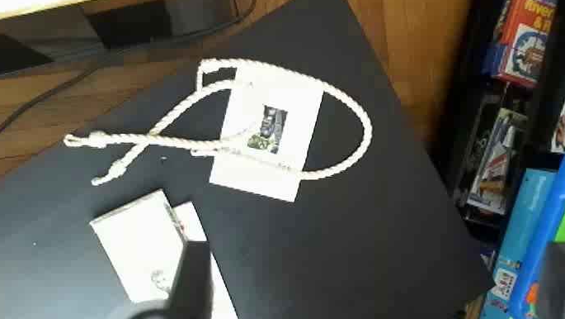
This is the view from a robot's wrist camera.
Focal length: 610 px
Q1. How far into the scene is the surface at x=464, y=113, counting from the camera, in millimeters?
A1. 1326 mm

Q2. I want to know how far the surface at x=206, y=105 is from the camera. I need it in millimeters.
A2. 855 mm

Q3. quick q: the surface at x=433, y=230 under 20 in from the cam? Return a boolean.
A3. false

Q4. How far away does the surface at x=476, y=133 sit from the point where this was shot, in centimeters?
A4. 131.0 cm

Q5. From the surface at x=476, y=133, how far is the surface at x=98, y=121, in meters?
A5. 0.821 m

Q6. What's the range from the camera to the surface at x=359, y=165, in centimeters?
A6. 91.1 cm

